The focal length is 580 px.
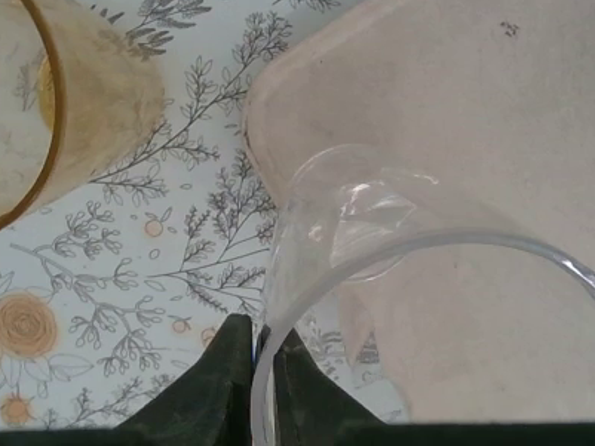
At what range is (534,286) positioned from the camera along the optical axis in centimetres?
29.3

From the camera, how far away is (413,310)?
0.975ft

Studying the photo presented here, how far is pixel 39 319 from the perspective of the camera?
12.22 inches

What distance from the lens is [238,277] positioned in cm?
30.0

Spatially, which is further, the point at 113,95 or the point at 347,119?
the point at 347,119

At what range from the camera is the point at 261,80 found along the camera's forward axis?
27.1 cm

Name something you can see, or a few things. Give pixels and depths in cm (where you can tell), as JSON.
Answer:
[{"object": "pink tray", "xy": [530, 79], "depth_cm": 27.1}, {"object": "clear glass", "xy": [441, 317]}]

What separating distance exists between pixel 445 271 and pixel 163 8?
18.6 cm

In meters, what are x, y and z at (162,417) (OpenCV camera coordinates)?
(-0.019, 0.028, 0.080)

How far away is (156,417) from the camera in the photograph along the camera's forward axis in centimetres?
8.1

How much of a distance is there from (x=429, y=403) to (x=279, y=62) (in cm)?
19.1

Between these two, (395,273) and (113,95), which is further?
(395,273)

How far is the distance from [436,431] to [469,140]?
26.0 centimetres

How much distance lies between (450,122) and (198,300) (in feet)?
0.503

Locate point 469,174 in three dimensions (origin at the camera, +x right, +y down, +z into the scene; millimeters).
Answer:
(81, -23, 281)

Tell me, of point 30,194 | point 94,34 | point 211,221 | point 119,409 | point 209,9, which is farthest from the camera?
point 119,409

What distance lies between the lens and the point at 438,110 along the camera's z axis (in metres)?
0.276

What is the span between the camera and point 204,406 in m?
0.085
